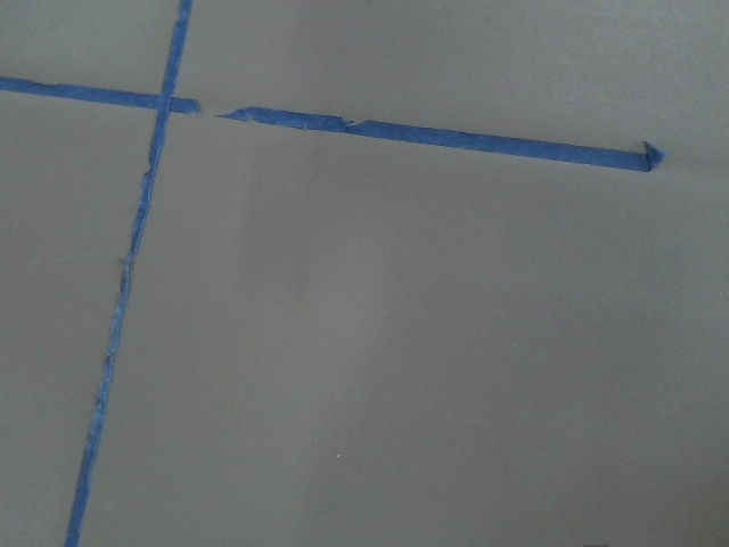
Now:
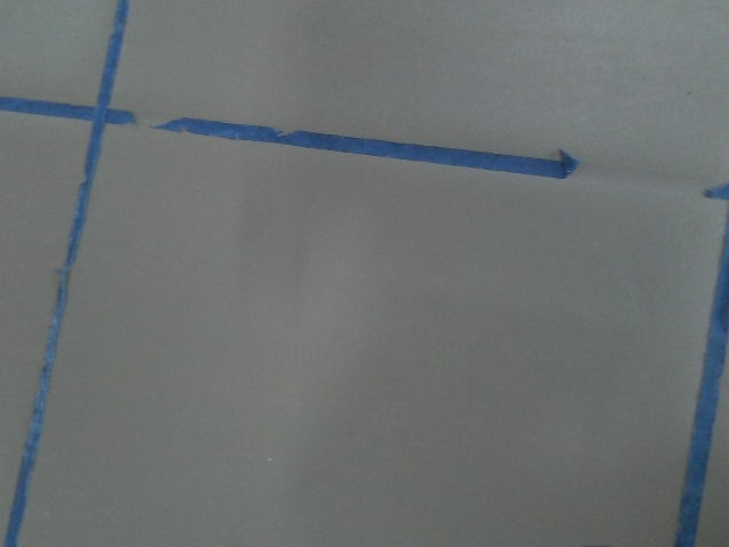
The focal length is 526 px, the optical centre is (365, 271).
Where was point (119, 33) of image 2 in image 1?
[183, 20]
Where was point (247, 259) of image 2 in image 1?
[315, 251]
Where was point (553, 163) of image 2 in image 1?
[636, 156]
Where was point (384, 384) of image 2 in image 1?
[457, 380]
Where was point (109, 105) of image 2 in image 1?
[174, 93]
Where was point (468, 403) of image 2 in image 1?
[545, 401]
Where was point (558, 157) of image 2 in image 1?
[643, 150]
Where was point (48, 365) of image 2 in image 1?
[111, 355]
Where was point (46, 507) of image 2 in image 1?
[108, 498]
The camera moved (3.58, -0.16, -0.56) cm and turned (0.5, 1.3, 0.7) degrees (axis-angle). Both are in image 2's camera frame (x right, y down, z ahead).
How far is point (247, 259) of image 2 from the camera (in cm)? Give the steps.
Same point in image 1: (315, 251)
Lens distortion: small
With the camera's turn undone = (315, 251) rotated by (-0.5, -1.3, -0.7) degrees = (303, 256)
Shift in x = 303 - 247 = 56 px
Pixels from centre = 303 - 365 = -62 px
Depth = (focal length * move right - pixels from centre * move ahead) / shift = (526 * 3.58 - (-62) * (-0.56)) / 56 = (1883.08 - 34.72) / 56 = 1848.36 / 56 = 33.0 cm
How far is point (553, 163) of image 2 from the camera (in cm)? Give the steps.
Same point in image 1: (636, 156)
Lens distortion: small
With the camera's turn undone = (636, 156) rotated by (-0.5, -1.3, -0.7) degrees = (619, 159)
Shift in x = 619 - 553 = 66 px
Pixels from centre = 619 - 365 = 254 px
Depth = (focal length * move right - pixels from centre * move ahead) / shift = (526 * 3.58 - 254 * (-0.56)) / 66 = (1883.08 - (-142.24)) / 66 = 2025.32 / 66 = 30.7 cm
